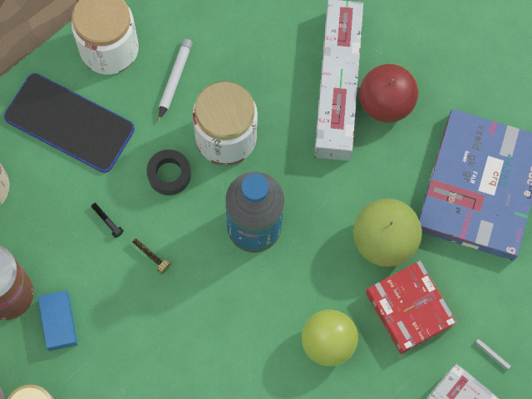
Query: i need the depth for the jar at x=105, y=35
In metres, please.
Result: approximately 1.46 m
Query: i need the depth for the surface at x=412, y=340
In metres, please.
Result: approximately 1.43 m
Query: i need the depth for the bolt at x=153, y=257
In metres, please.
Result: approximately 1.47 m
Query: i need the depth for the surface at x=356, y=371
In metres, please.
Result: approximately 1.44 m
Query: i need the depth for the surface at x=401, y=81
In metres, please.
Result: approximately 1.48 m
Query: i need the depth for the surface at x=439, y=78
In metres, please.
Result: approximately 1.55 m
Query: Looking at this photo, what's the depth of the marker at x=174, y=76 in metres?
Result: approximately 1.54 m
